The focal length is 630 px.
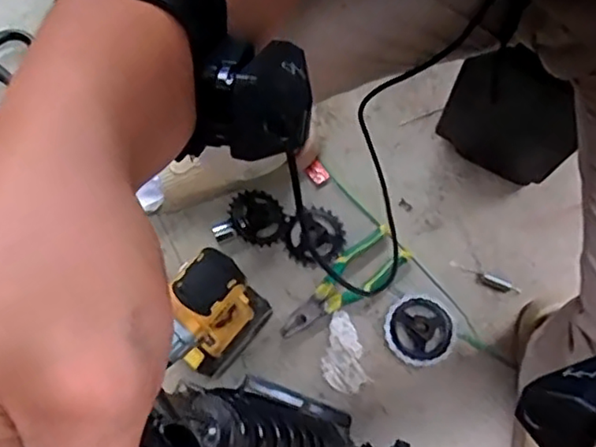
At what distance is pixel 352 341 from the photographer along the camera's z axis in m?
0.82

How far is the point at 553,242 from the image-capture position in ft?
2.87

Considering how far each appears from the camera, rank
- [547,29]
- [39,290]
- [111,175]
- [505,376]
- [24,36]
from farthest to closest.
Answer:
[24,36] > [505,376] > [547,29] > [111,175] > [39,290]

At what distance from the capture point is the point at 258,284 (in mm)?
848

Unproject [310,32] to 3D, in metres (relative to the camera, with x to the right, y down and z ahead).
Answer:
(0.008, -0.130, 0.426)

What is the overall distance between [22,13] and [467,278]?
783 mm

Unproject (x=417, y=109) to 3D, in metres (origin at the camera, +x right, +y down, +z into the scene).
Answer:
(0.175, -0.168, 0.935)

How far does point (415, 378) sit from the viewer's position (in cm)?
81.5

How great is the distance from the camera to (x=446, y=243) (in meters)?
0.86

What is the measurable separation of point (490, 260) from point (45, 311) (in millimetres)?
792

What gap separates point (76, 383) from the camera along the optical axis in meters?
0.13

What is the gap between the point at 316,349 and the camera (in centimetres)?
83.0

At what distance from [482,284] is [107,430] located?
2.516ft

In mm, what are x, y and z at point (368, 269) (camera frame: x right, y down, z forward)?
(95, 62, 859)

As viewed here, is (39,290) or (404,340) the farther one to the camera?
(404,340)

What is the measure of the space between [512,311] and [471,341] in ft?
0.23

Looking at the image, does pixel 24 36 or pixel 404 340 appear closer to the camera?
pixel 404 340

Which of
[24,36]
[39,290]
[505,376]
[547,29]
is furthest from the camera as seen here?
[24,36]

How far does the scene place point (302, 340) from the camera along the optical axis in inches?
32.99

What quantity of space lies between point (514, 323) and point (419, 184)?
0.23 metres

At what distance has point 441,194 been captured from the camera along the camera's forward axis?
2.897 feet

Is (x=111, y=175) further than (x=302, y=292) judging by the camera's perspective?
No

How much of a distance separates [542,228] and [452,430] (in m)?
0.30
